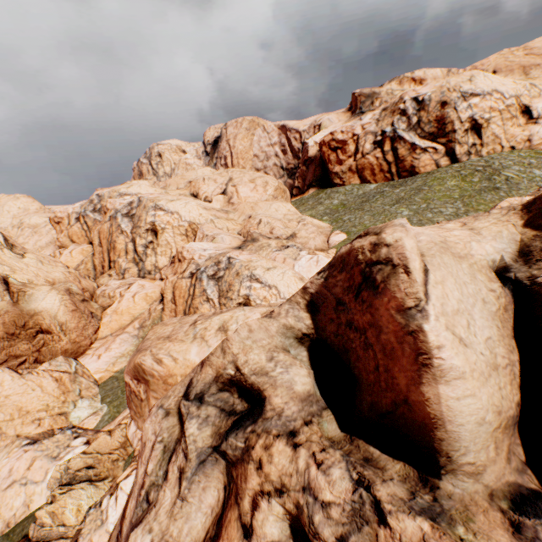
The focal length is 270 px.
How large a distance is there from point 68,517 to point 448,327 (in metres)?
9.74

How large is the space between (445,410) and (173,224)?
4353cm

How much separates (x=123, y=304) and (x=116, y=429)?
25.2 metres

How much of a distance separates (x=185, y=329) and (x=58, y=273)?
31801mm

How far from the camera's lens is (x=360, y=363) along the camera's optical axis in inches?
152

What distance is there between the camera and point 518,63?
51.9 metres

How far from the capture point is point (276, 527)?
2.94 metres

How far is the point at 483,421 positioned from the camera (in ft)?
8.45

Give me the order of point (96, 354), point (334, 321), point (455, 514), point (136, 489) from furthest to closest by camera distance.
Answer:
1. point (96, 354)
2. point (136, 489)
3. point (334, 321)
4. point (455, 514)

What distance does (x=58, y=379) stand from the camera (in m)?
21.4

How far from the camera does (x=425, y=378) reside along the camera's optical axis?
275 cm

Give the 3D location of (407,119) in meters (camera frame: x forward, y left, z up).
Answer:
(48.12, -24.29, 26.84)

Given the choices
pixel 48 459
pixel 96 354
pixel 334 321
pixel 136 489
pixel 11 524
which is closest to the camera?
pixel 334 321

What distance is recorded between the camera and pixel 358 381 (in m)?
4.08

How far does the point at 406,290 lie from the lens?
2.92m

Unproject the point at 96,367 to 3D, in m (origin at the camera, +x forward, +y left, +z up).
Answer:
(24.86, 15.96, -8.89)

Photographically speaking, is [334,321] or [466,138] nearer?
[334,321]

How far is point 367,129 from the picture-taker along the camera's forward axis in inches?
2051

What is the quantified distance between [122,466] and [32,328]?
21.4 m

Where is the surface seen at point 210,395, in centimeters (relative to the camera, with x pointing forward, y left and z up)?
(473, 106, -218)

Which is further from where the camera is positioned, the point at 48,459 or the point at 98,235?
the point at 98,235

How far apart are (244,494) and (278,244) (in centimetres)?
3264

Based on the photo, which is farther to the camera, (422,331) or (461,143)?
(461,143)
